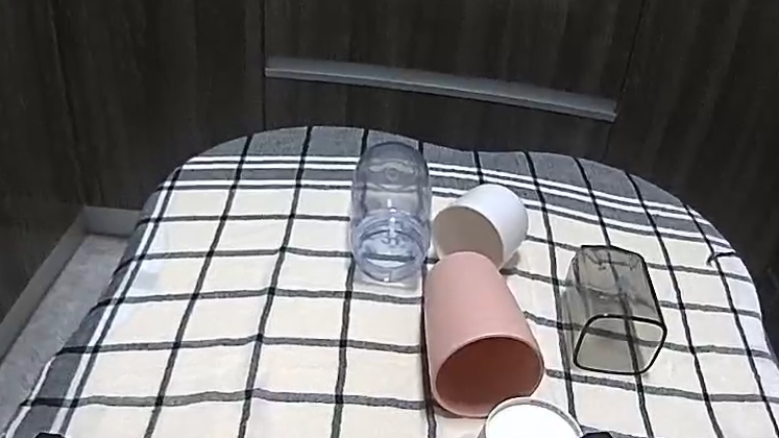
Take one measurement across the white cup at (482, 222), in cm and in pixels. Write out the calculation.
Real size ~ 7.9 cm
Edges: (436, 215), (528, 230)
Apparent size = sqrt((528 - 436)**2 + (230 - 215)**2) = 93 px
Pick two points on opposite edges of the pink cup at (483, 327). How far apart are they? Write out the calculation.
Real size ~ 6.7 cm
Edges: (426, 354), (520, 311)
Apparent size = sqrt((520 - 426)**2 + (354 - 311)**2) = 103 px
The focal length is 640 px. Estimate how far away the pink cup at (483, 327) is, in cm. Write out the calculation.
Depth = focal length * real size / apparent size = 640 * 6.7 / 103 = 41.6 cm
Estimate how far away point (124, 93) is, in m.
1.09
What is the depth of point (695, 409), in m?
0.42
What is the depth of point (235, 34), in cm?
100.1
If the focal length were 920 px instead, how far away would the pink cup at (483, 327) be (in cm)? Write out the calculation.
Depth = focal length * real size / apparent size = 920 * 6.7 / 103 = 59.8 cm
